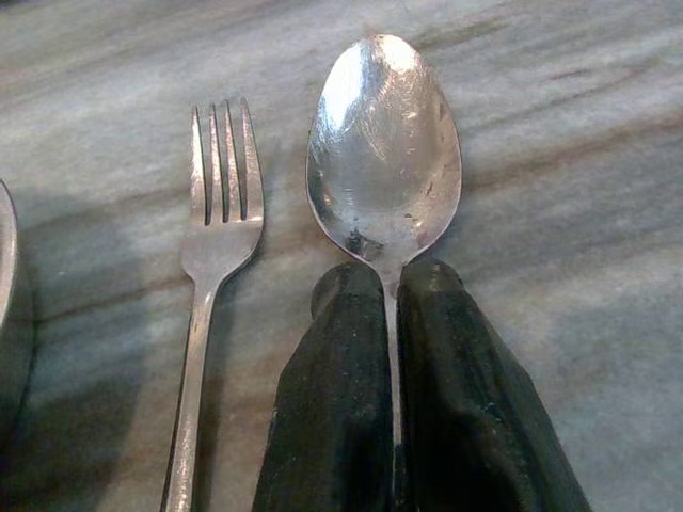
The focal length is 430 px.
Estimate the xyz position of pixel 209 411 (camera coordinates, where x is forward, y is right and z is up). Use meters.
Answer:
(0.088, -0.027, -0.034)

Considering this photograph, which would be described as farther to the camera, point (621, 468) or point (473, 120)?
point (473, 120)

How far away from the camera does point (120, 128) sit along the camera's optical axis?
0.15m

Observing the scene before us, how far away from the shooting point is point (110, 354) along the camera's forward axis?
3.93 inches

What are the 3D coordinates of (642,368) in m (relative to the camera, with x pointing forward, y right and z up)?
(0.079, 0.056, -0.022)

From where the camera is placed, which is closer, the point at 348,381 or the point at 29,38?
the point at 348,381

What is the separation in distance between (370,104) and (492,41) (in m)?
0.05

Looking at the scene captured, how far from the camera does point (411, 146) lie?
11.9 cm

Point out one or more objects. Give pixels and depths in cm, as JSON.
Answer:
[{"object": "spoon", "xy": [384, 149], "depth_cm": 11.8}, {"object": "fork", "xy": [210, 277], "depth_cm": 10.6}]

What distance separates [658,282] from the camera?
0.09m

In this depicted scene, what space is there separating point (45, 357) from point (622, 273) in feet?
0.43

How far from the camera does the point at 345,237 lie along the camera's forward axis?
4.46 inches

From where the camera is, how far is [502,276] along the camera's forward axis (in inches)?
3.65

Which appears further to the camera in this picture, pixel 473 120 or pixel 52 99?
pixel 52 99

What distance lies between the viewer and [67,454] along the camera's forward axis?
9.0 cm

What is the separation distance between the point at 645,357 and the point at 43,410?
12.6 centimetres

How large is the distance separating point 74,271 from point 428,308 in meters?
0.10

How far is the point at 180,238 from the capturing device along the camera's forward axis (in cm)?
11.5
